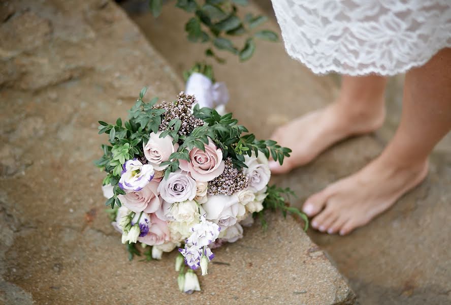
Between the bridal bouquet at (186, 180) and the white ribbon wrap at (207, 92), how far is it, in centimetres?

around 28.0 centimetres

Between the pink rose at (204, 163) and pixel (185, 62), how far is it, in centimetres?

around 59.4 centimetres

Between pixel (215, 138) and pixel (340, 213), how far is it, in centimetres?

around 33.7 centimetres

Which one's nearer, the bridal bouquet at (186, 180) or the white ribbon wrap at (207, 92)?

the bridal bouquet

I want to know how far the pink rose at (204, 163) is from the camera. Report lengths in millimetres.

around 912 millimetres

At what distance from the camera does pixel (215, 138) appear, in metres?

around 0.926 metres

